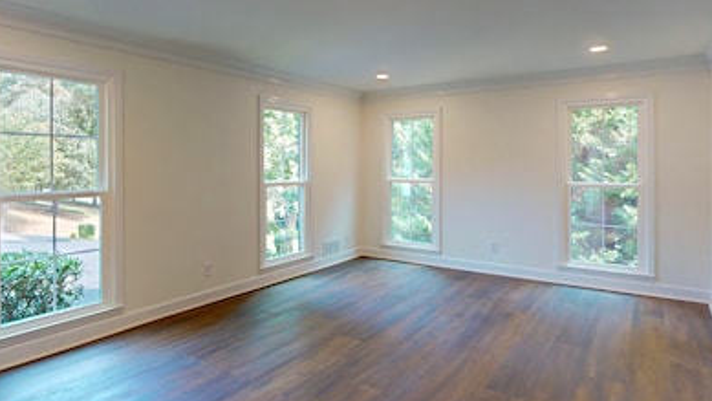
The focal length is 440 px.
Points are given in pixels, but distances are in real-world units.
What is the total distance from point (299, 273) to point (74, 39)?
3.35 meters

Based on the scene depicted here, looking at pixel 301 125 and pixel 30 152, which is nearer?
pixel 30 152

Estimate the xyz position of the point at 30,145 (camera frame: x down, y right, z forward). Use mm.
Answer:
(-398, -2282, 3082)

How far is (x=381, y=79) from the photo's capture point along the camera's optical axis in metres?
5.31

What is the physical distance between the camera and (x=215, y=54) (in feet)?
13.4

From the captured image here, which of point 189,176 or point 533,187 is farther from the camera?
point 533,187

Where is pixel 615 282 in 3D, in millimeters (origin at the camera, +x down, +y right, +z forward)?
(857, 2775, 4707)

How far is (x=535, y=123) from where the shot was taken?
4.99m

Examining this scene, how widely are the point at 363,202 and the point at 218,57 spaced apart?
305cm

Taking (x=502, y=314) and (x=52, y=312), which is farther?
(x=502, y=314)

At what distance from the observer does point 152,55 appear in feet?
12.1

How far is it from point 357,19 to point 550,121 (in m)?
2.91

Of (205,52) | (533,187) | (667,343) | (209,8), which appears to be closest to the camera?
(209,8)

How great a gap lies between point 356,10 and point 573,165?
329cm

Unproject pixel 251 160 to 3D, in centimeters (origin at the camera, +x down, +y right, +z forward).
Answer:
(-45, -112, 472)

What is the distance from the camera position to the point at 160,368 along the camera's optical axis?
9.91 ft

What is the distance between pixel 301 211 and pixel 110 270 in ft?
7.71

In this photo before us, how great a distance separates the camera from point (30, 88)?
3.05m

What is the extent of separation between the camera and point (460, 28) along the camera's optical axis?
325 centimetres

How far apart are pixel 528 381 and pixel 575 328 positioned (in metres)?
1.13

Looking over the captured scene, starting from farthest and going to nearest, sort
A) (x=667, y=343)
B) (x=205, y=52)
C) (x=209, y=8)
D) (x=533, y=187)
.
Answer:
(x=533, y=187) → (x=205, y=52) → (x=667, y=343) → (x=209, y=8)

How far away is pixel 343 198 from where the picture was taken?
6.12 meters

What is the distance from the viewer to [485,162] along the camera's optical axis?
17.6 feet
